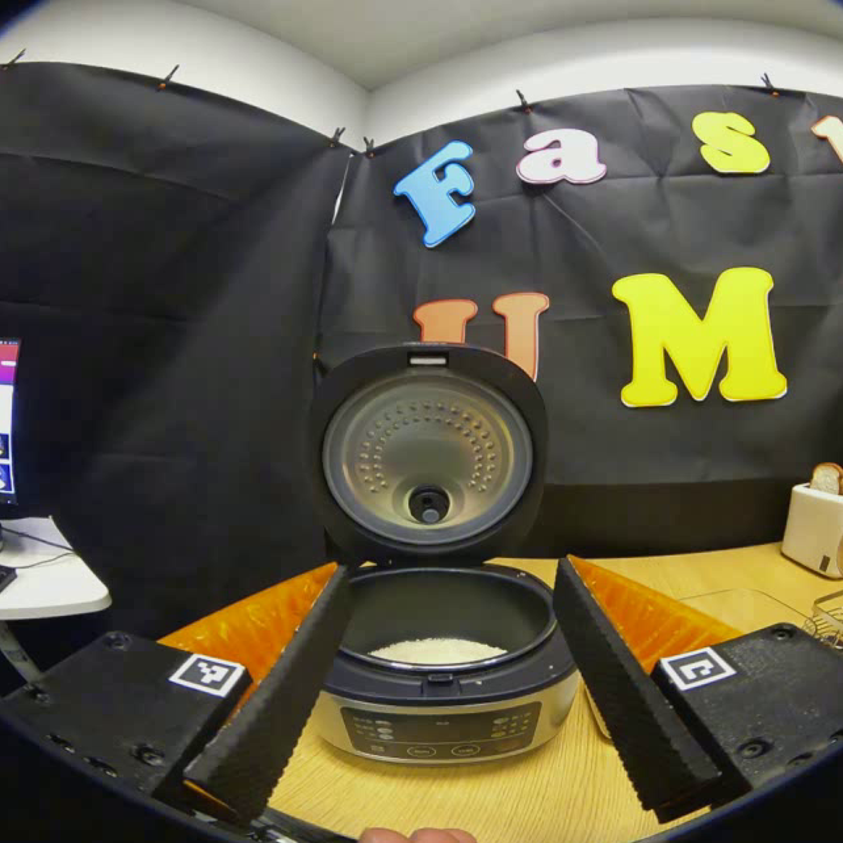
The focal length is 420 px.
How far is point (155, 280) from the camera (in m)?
0.690
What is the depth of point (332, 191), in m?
1.074
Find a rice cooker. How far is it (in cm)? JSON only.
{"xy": [451, 682], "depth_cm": 18.2}
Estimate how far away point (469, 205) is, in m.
0.931
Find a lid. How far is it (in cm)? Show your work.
Pixel: (427, 426)
Edge pixels: (310, 453), (545, 453)
Apparent size = 545 - 310 = 235 px
Actual size ~ 21.0 cm
Distance = focal length * actual size / apparent size = 420 * 21.0 / 235 = 37.5 cm
